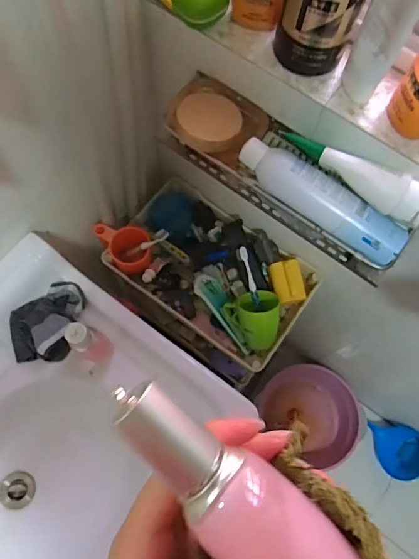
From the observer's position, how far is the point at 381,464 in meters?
1.40

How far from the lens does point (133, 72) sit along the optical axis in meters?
0.65

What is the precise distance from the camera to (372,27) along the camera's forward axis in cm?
48.9

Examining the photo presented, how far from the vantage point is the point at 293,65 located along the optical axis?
0.55 m

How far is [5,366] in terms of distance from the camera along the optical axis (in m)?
0.71

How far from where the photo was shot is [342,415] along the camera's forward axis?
1.45 meters

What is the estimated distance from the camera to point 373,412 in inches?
58.29

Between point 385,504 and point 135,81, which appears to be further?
point 385,504

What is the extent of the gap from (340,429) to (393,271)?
912 mm

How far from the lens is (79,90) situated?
594mm

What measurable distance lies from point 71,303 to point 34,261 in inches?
3.55

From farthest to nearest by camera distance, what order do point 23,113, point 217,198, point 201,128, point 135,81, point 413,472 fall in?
point 413,472, point 217,198, point 135,81, point 201,128, point 23,113

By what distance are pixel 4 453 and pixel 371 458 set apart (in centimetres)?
115.6

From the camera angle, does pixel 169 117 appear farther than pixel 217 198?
No

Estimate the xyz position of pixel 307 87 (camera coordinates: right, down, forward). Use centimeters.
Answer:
(12.7, -24.9, 56.2)

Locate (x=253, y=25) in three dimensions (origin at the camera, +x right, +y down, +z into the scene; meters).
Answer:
(0.059, -0.341, 0.581)

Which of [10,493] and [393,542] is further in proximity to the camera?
[393,542]

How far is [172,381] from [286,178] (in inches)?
15.04

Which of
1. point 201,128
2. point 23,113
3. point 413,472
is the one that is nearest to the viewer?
point 23,113

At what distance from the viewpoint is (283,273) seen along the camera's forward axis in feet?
2.83

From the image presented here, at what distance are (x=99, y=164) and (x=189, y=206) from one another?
27.7 cm

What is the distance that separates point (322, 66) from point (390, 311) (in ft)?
1.94

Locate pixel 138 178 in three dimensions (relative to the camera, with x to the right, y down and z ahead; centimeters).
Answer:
(-14.6, -20.8, 88.9)
